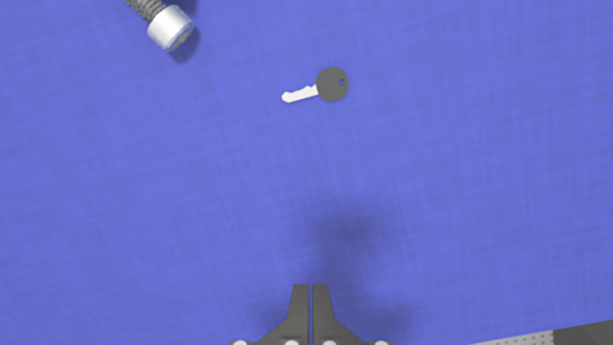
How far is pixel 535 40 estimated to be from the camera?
0.758 ft

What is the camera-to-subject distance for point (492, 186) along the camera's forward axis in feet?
0.877

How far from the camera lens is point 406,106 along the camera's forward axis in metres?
0.249

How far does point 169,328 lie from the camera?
0.327m

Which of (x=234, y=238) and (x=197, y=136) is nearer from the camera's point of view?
(x=197, y=136)

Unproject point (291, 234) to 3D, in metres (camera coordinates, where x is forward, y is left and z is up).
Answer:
(0.288, 0.012, -0.048)

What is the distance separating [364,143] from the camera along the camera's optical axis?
0.850ft

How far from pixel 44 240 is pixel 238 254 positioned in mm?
157

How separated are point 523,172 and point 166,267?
0.283m

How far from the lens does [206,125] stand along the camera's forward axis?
10.17 inches

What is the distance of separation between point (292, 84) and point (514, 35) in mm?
142

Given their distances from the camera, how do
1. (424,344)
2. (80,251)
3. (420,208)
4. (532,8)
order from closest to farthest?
1. (532,8)
2. (420,208)
3. (80,251)
4. (424,344)

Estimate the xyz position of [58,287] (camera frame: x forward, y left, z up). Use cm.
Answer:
(31.5, 21.0, -9.7)

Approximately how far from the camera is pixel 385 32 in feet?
0.762

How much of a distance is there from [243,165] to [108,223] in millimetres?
121

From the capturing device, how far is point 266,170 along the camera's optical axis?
0.269m

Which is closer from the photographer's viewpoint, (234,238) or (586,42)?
(586,42)

